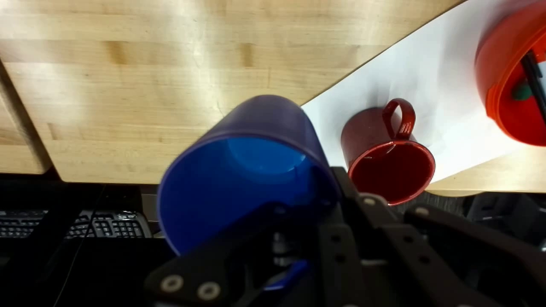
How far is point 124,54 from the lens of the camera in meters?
0.339

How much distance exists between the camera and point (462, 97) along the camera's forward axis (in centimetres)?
36.0

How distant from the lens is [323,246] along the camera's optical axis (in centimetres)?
9.2

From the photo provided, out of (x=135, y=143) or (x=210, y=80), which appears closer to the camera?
(x=210, y=80)

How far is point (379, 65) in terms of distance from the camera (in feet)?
1.118

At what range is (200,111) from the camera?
37.9 cm

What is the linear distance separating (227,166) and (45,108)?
0.305 metres

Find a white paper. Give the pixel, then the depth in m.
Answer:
[443,85], 0.353 m

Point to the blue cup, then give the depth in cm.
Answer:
[239, 179], 20.8 cm

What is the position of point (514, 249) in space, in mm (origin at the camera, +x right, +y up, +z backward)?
(76, -30, -99)

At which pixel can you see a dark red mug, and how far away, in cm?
[394,173], 37.6 cm

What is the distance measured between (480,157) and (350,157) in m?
0.200

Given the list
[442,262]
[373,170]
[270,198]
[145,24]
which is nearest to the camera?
[442,262]

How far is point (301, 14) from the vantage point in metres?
0.314

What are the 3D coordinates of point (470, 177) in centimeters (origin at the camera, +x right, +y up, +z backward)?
(27.1, -3.2, -43.0)

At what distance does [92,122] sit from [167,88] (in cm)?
11.1

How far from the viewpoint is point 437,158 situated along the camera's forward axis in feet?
1.343

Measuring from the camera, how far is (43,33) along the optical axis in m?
0.327

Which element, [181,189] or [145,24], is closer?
[181,189]

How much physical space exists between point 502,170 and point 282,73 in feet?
1.084
